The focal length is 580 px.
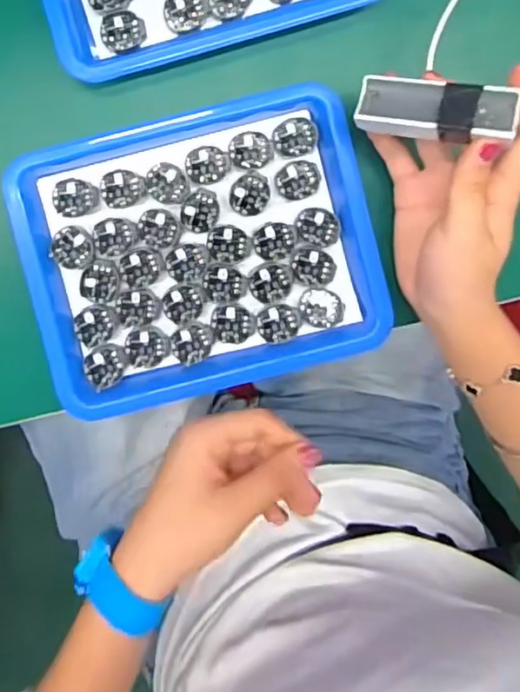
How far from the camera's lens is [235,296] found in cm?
38.4

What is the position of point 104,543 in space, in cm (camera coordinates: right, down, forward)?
(-8.9, 10.1, 35.6)

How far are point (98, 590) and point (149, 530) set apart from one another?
0.04m

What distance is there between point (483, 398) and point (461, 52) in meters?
0.39

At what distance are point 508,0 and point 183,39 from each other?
1.220 feet

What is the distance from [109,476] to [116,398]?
13.0 cm

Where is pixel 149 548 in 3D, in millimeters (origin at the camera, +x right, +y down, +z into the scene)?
(-63, 100, 349)

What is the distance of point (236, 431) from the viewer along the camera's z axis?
35.8 centimetres

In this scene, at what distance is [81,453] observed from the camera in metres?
0.50

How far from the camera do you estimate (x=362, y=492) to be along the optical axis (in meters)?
0.47

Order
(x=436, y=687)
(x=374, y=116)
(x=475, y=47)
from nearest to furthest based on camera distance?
(x=436, y=687) < (x=374, y=116) < (x=475, y=47)

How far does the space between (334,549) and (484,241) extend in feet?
0.73

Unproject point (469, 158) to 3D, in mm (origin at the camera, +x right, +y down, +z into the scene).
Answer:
(106, -99, 294)

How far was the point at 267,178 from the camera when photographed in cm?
36.3

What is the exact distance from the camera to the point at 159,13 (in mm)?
322

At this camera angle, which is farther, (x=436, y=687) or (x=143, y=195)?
(x=143, y=195)

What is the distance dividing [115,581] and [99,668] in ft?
0.16

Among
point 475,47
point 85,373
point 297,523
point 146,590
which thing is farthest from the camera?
point 475,47

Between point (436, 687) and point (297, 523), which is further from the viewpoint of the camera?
point (297, 523)

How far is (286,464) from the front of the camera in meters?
0.36

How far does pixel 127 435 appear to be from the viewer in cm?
49.7

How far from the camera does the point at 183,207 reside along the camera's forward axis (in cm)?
36.3

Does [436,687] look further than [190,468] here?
No
